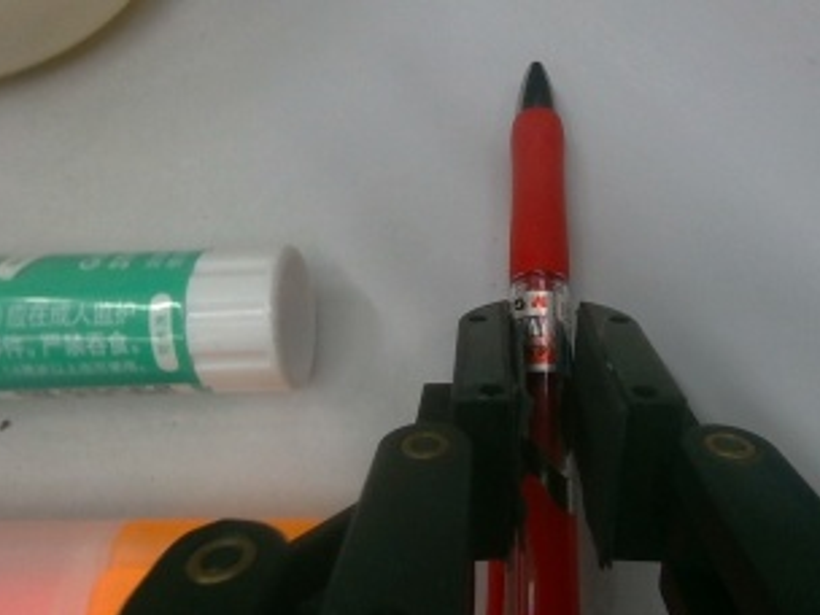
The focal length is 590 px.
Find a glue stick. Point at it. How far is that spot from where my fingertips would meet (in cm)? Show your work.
Where the fingertips would meet: at (531, 357), depth ≈ 11.2 cm
Glue stick: at (149, 319), depth ≈ 9.1 cm
Forward = object depth - fingertip depth = 9.1 - 11.2 = -2.1 cm
Right of the fingertips ≈ -6.1 cm
Down from the fingertips ≈ -0.7 cm
Total distance = √(forward² + right² + down²) = √((-2.1)² + (-6.1)² + (-0.7)²) = 6.5 cm
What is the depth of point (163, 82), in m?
0.138
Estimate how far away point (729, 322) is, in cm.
11.9
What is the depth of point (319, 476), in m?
0.107
